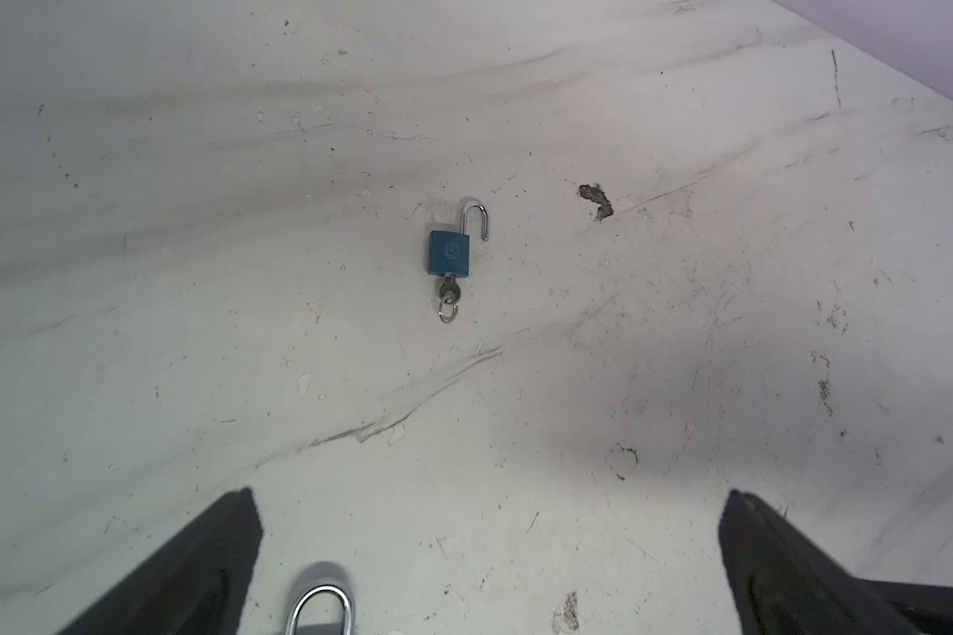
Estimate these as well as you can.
- If the gripper must avoid moving toward the dark stain at (588, 192), should it shift right or left in the camera image?
- left
- If the gripper's shell got scuffed by the dark stain at (588, 192), which side, left or right in the camera's view, would the scuff least likely be on?
- left
